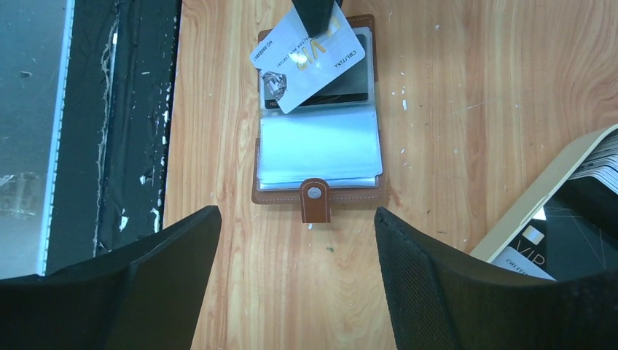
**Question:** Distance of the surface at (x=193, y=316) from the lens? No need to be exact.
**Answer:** The scene depth at the surface at (x=193, y=316) is 0.12 m.

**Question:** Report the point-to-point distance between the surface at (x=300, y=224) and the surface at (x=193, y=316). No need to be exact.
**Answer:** Taking depth into account, the surface at (x=300, y=224) and the surface at (x=193, y=316) are 0.15 m apart.

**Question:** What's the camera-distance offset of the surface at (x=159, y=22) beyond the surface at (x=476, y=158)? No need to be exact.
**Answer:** The extra depth of the surface at (x=159, y=22) over the surface at (x=476, y=158) is 0.07 m.

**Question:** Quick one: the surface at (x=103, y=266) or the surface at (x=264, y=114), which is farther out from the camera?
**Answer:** Of the surface at (x=264, y=114) and the surface at (x=103, y=266), the more remote from the camera is the surface at (x=264, y=114).

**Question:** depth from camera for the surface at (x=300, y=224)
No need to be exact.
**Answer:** The distance between the lens and the surface at (x=300, y=224) is 0.26 m.

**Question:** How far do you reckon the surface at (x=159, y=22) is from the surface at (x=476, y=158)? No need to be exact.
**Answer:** The distance from the surface at (x=159, y=22) to the surface at (x=476, y=158) is 0.32 m.

